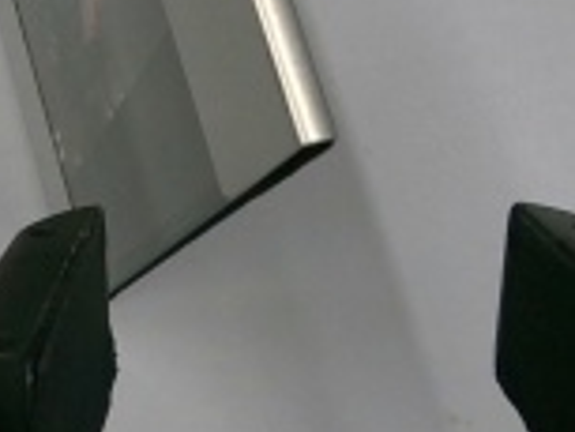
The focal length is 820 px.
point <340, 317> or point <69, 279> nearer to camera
point <69, 279>

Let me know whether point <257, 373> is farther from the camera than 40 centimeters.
No

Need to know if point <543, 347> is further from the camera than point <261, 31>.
No

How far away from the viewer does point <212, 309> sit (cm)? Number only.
25.5

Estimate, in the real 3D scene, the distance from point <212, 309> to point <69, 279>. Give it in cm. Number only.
17.5

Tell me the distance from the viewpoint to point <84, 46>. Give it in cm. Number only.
19.3

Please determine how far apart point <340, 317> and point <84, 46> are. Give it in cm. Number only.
12.1

